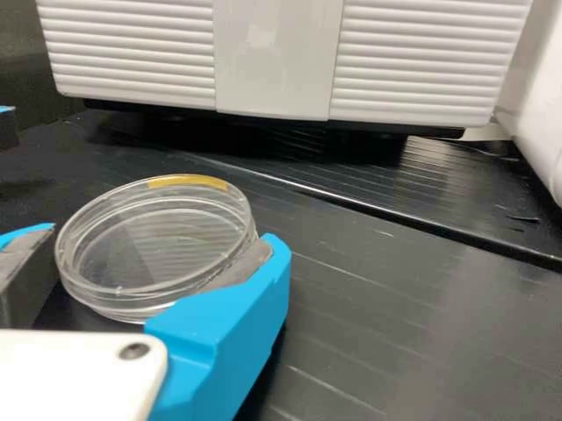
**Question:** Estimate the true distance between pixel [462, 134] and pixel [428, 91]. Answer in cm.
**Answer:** ~5.0 cm

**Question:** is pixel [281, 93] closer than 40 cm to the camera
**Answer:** yep

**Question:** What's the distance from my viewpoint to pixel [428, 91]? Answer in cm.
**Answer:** ~27.3 cm

